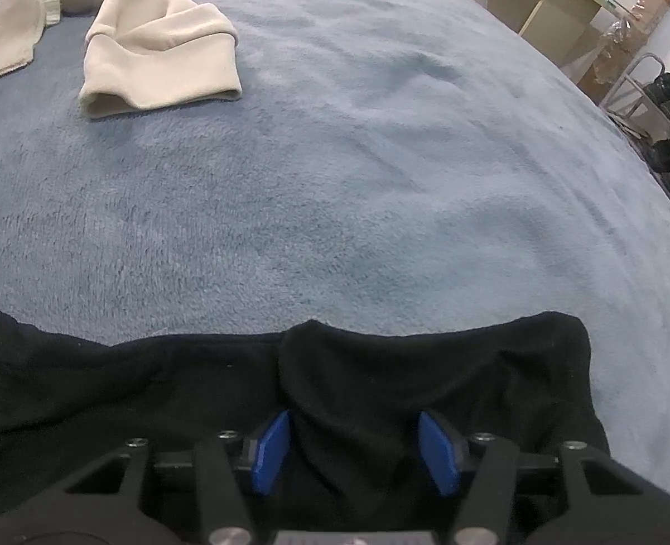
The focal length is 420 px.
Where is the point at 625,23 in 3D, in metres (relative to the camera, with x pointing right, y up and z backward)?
(1.033, 0.961, -1.037)

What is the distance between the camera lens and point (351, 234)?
0.685 ft

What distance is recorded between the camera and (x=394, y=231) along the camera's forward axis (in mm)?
218

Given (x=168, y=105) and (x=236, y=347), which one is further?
(x=168, y=105)

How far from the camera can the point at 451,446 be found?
0.10 meters

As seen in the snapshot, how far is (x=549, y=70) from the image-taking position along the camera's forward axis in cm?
55.7

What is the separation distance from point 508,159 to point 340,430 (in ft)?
0.86

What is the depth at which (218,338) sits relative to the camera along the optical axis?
0.15 meters

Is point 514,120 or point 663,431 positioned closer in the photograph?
point 663,431

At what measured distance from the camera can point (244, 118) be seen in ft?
0.80

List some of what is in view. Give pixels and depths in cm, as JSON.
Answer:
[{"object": "cream garment", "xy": [161, 61], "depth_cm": 24.4}, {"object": "blue-grey blanket", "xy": [350, 189], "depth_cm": 22.9}, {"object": "black garment", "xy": [138, 384], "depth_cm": 13.0}]

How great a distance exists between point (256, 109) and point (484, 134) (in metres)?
0.18

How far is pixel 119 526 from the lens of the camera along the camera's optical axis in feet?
0.17

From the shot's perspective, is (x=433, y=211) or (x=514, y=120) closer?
(x=433, y=211)

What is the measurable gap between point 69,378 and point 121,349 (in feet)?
0.08

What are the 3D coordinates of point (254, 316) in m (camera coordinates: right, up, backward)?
(-0.033, -0.018, -0.170)

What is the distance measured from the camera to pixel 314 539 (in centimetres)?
5.6

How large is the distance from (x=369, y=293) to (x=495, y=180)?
0.507 ft
